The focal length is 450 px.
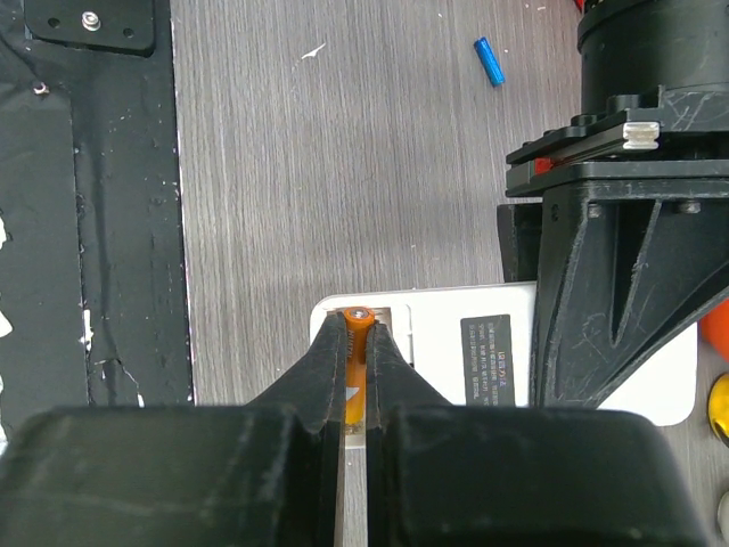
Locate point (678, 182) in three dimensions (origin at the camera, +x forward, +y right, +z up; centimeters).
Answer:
(11.9, 8.4, 2.4)

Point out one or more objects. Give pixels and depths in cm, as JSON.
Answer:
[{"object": "blue battery", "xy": [490, 60], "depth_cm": 39.0}, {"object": "orange battery", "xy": [360, 325], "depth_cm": 13.1}, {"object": "remote", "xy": [457, 342], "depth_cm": 14.8}]

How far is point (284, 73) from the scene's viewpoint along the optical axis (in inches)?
12.95

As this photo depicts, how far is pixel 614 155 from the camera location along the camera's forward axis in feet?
0.395

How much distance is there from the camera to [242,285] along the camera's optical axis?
0.313 meters

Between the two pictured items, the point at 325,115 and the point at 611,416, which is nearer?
the point at 611,416

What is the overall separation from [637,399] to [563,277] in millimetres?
58

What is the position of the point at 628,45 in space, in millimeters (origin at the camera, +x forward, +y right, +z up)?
(136, 81, 70)

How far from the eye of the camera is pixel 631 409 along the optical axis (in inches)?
5.95

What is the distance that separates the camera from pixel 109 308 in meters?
0.281

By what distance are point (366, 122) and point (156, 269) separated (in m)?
0.190

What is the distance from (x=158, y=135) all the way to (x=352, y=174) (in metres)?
0.138

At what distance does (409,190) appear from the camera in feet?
1.198

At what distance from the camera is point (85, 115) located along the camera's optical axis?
27.8 centimetres

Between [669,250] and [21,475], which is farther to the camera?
[669,250]

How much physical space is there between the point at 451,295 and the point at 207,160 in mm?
227

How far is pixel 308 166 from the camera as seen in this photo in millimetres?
334
